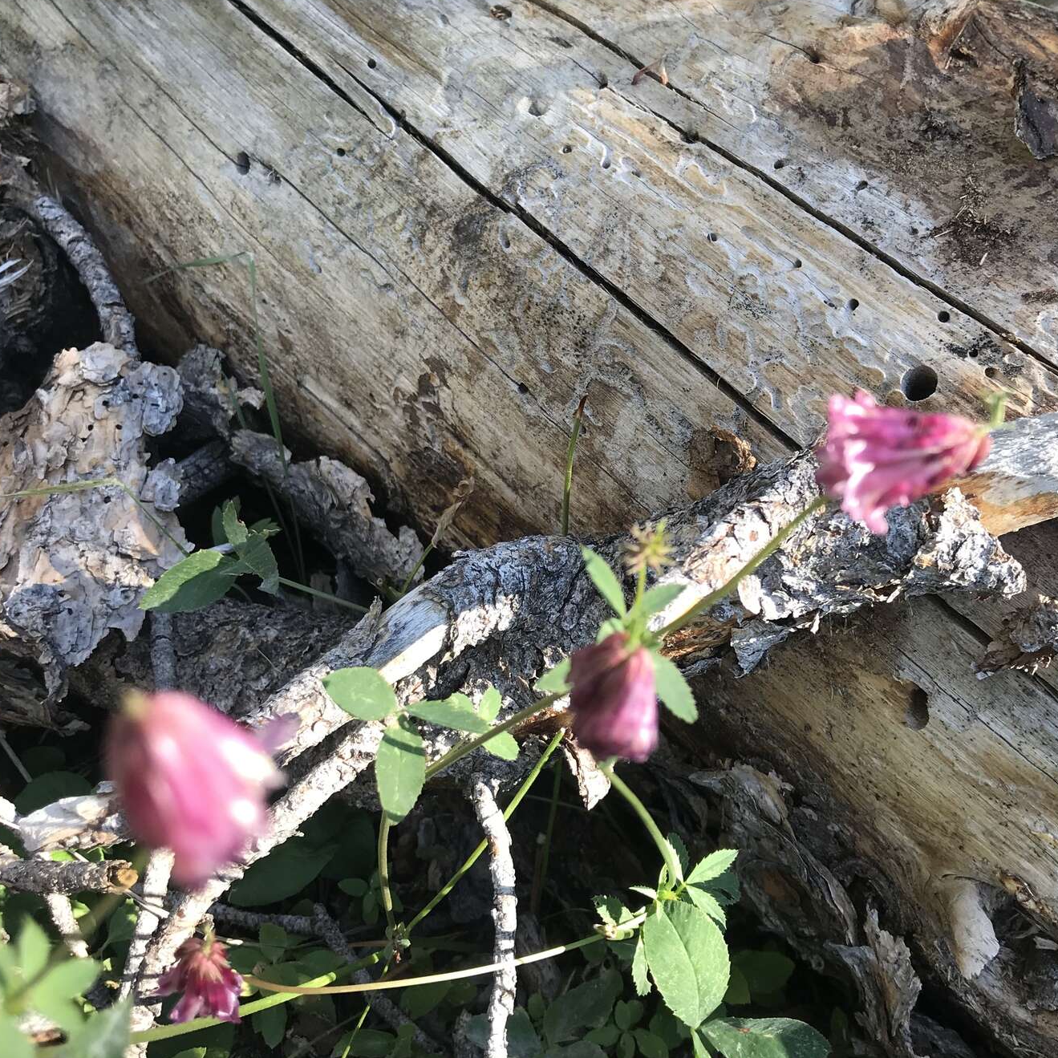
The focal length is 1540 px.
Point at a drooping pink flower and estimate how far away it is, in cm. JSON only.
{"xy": [189, 780], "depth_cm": 19.8}
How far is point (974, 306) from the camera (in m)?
0.34
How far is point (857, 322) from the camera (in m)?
0.34
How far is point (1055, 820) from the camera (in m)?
0.30
